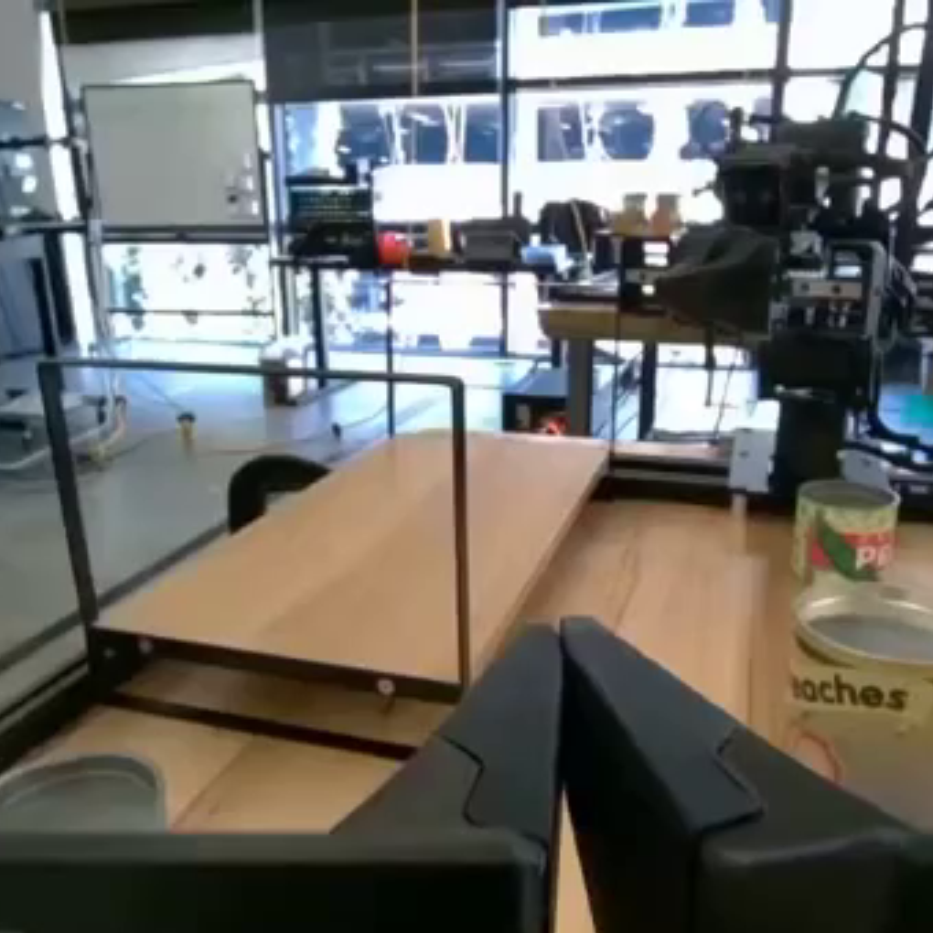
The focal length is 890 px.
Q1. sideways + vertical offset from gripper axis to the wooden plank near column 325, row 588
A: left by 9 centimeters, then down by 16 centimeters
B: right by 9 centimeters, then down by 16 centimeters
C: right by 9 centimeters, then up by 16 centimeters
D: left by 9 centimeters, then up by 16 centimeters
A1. A

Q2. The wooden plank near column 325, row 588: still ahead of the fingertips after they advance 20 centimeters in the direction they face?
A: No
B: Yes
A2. B

